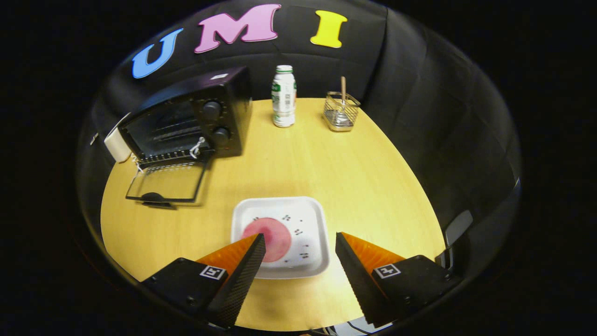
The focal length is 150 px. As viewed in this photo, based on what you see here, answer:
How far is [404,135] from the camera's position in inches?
27.46

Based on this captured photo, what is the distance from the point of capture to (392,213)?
0.27 metres

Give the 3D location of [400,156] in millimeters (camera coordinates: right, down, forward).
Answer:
(282, -58, 370)

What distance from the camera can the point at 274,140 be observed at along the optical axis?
376 mm

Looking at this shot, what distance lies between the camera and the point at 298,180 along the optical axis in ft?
1.00

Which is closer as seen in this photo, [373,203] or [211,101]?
[211,101]

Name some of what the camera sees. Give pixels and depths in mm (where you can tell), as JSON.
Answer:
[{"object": "wire basket", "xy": [342, 111]}, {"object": "white roll", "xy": [116, 144]}, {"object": "white square plate", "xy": [308, 219], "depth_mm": 255}, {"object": "green label", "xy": [275, 87], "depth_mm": 315}, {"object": "black toaster oven", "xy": [196, 116], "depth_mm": 216}]

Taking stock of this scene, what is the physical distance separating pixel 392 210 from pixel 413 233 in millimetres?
83

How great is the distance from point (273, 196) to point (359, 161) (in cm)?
21.8

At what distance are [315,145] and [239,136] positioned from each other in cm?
18.2

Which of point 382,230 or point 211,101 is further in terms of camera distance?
point 382,230

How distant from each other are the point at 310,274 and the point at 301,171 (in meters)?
0.23

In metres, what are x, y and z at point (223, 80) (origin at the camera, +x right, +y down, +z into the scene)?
(-0.136, -0.185, 0.190)

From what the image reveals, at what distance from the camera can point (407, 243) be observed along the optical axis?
225 mm

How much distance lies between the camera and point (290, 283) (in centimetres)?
18.2

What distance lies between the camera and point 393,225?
9.85 inches

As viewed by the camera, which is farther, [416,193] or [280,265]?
[416,193]

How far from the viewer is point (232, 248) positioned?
105 millimetres
